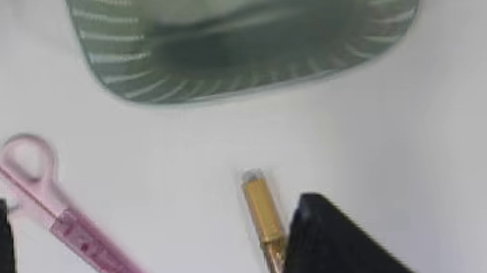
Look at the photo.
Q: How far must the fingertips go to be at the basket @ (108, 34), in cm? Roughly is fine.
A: About 22 cm
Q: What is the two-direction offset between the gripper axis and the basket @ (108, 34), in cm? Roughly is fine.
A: 1 cm left and 5 cm down
